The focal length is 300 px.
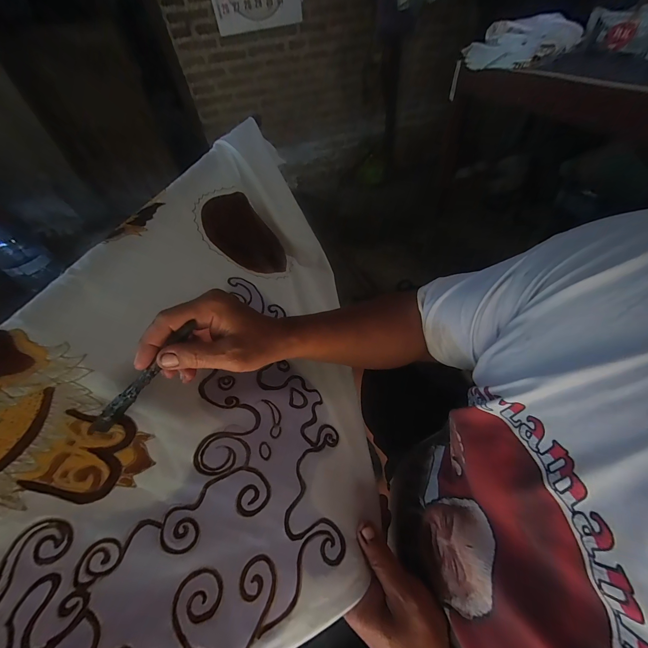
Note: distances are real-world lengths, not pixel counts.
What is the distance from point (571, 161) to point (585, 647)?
1.698 metres

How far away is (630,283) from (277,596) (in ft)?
1.158

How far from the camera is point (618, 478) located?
162mm

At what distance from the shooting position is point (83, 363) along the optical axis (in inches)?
12.64

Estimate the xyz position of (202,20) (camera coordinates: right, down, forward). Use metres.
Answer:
(-0.713, -1.787, 1.739)

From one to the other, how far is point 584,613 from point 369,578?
161 mm

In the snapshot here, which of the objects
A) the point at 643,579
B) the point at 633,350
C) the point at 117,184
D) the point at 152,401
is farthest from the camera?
the point at 117,184

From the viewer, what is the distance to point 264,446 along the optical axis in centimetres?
32.7

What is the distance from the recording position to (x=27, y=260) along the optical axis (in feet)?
5.320

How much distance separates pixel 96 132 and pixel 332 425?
1.981 m

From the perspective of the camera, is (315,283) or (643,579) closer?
(643,579)

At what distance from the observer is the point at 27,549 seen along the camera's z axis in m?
0.238

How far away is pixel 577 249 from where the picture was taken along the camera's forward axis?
220 millimetres

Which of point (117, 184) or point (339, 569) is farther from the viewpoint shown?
point (117, 184)

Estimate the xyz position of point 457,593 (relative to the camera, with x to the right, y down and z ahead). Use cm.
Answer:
(11.5, 23.3, 25.6)

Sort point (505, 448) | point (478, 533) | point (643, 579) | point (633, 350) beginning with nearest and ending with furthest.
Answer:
point (643, 579), point (633, 350), point (505, 448), point (478, 533)

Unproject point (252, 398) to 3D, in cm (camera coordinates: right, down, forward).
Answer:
(-8.9, 9.2, 36.7)

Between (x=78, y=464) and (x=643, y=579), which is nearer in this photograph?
(x=643, y=579)

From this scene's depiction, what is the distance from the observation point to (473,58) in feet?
3.933

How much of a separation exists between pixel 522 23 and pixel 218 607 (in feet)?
5.876

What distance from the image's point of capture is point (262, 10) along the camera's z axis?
1769 millimetres

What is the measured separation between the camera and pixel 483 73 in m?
1.191

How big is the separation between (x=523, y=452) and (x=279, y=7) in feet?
8.612
